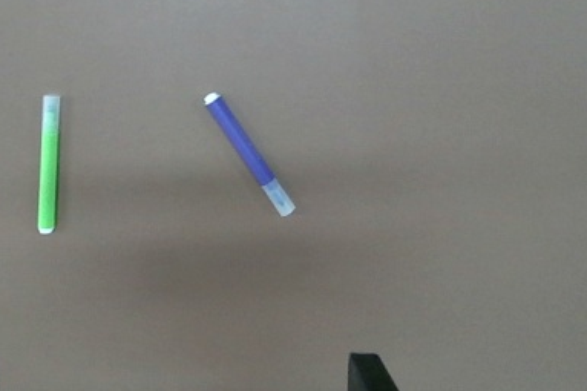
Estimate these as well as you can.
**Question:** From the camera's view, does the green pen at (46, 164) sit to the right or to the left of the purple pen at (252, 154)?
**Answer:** left

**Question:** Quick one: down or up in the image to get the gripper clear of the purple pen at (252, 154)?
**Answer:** down

